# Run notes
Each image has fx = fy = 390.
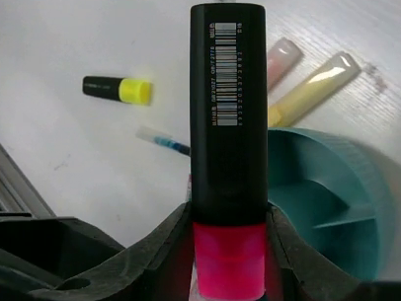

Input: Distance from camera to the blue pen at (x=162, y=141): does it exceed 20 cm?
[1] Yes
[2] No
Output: 1
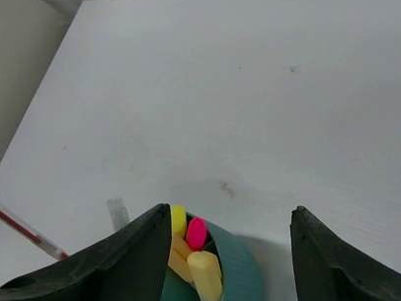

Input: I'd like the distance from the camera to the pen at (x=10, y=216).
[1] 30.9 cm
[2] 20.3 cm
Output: 1
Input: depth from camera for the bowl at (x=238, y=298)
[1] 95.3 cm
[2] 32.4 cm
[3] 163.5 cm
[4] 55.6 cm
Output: 2
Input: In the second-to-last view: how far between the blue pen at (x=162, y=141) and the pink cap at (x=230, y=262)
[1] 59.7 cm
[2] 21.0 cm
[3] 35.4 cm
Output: 3
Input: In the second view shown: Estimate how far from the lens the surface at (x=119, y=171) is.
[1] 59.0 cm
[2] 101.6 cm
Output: 1
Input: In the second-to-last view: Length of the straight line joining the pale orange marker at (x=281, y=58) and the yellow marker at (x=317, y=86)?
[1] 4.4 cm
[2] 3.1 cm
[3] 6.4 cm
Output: 1
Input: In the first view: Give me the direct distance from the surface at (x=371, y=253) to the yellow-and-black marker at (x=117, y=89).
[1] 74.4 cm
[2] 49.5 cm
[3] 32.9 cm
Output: 3
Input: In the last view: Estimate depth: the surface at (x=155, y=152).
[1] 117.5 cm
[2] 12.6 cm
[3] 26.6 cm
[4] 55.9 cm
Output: 4
